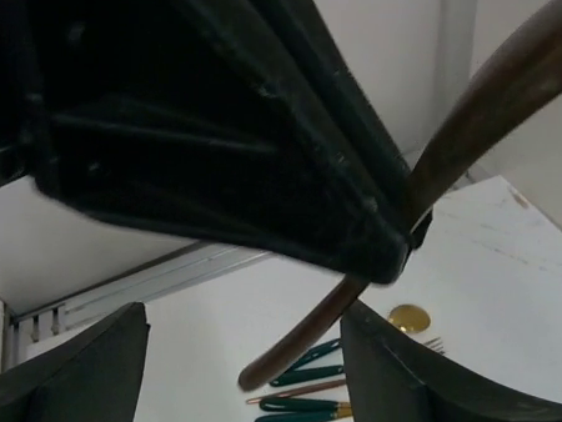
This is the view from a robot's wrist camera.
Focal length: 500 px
What distance along the pointing axis separates the jaws from the dark green handle at (292, 418)?
11.0 cm

Estimate how far the dark green handle at (292, 418) sits to the left or right of the gripper tips.
right by 3.9 cm

